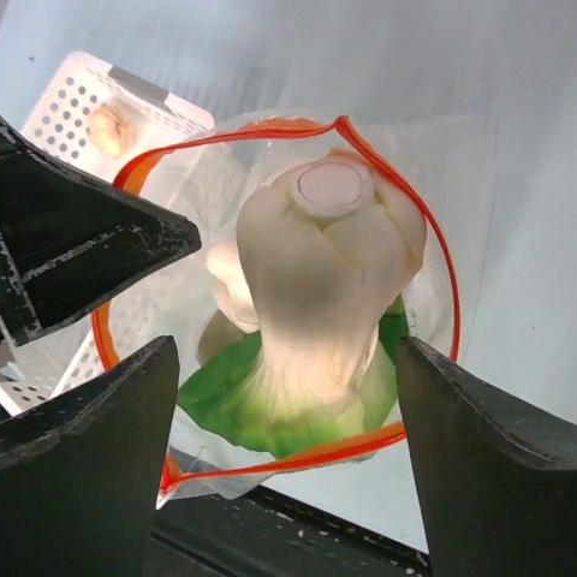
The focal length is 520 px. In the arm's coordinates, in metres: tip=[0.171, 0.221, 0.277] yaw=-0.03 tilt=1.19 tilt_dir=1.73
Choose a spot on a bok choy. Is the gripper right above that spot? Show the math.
Bok choy: pixel (315, 290)
Going straight down, the gripper lands at: (344, 367)
Gap right in the picture ≈ -0.002 m
Gap up in the picture ≈ 0.024 m
Picture right, in the arm's axes = (cos(yaw), sin(yaw)) = (cos(-0.03), sin(-0.03)) = (1.000, -0.030)
Picture up, in the arm's axes = (-sin(yaw), cos(yaw)) = (0.030, 1.000)
Move = gap right × picture right + gap up × picture up = -0.002 × (1.000, -0.030) + 0.024 × (0.030, 1.000) = (-0.001, 0.024) m
New position = tip + move = (0.171, 0.221) + (-0.001, 0.024) = (0.170, 0.245) m
Length of the move = √((-0.001)² + 0.024²) = 0.024 m
Lined up (within 0.02 m)? 0.024 ≥ 0.02, so no
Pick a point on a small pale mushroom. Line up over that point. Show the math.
Small pale mushroom: pixel (113, 124)
Going straight down, the gripper lands at: (344, 367)
Gap right in the picture ≈ -0.289 m
Gap up in the picture ≈ 0.270 m
Picture right, in the arm's axes = (cos(yaw), sin(yaw)) = (cos(-0.03), sin(-0.03)) = (1.000, -0.030)
Picture up, in the arm's axes = (-sin(yaw), cos(yaw)) = (0.030, 1.000)
Move = gap right × picture right + gap up × picture up = -0.289 × (1.000, -0.030) + 0.270 × (0.030, 1.000) = (-0.281, 0.279) m
New position = tip + move = (0.171, 0.221) + (-0.281, 0.279) = (-0.110, 0.500) m
Length of the move = √((-0.281)² + 0.279²) = 0.396 m
Lined up already (within 0.02 m)? 0.396 ≥ 0.02, so no
